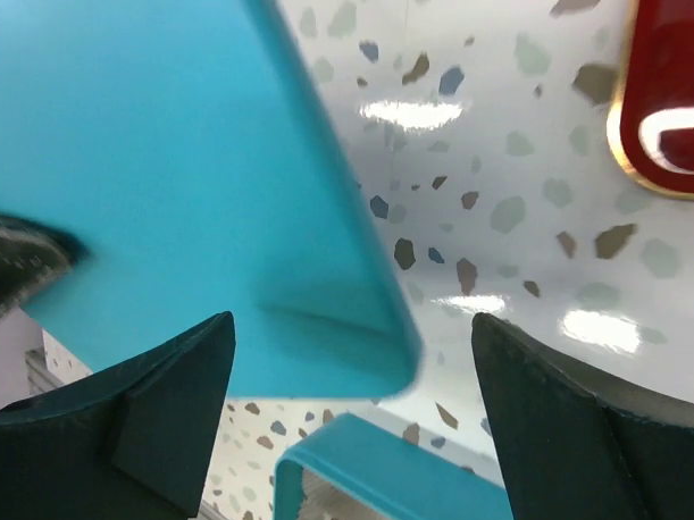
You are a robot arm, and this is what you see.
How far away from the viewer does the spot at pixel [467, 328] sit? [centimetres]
Estimated at 25.1 cm.
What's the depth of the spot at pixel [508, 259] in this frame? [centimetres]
Roughly 23.2 cm.
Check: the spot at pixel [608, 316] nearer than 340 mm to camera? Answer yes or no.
Yes
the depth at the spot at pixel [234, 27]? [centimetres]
Close to 10.6 cm.
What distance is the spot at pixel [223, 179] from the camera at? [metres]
Close to 0.132 m.
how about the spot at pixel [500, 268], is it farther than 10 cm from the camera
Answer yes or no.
Yes
